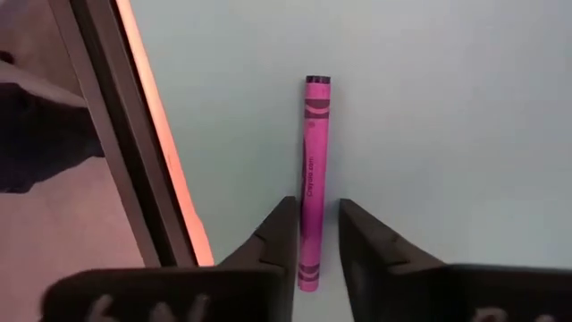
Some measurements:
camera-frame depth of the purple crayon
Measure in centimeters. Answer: Close to 9.6 cm.
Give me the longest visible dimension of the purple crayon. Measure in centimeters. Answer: 7.8 cm or so.
